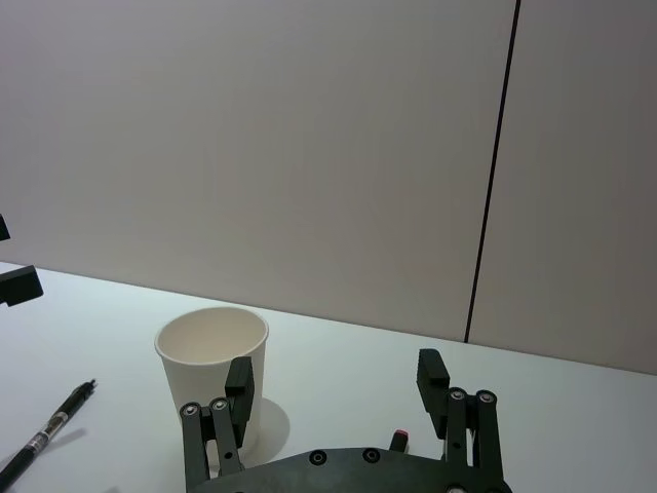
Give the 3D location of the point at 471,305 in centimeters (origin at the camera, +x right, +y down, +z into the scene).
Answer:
(18.4, 7.3, 50.6)

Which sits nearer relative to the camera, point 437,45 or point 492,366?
point 437,45

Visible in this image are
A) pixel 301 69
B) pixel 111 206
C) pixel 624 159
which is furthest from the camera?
pixel 111 206

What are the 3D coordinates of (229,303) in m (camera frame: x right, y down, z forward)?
(-0.146, 0.086, 0.614)

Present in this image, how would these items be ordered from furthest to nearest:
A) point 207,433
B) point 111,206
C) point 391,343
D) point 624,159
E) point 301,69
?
point 111,206
point 391,343
point 301,69
point 624,159
point 207,433

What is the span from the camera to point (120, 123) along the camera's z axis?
1.871 ft

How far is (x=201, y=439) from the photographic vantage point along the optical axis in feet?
0.427

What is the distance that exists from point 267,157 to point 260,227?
0.098m

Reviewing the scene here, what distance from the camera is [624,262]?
17.02 inches

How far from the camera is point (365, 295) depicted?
54.6cm

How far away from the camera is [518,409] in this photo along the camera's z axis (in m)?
0.414

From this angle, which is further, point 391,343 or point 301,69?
point 391,343

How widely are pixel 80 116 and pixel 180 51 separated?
0.654 feet

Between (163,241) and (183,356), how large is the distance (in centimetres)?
31.6

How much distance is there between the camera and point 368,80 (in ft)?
1.486

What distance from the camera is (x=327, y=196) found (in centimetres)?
51.4

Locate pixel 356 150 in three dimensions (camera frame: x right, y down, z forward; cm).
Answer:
(3.7, -11.5, 48.3)

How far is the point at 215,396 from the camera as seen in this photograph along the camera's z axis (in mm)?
304

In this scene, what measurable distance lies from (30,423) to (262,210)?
1.114 feet

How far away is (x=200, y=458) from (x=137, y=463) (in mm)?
286

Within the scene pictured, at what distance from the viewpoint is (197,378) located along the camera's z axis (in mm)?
294

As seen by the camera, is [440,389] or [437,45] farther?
[437,45]

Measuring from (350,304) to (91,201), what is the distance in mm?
439
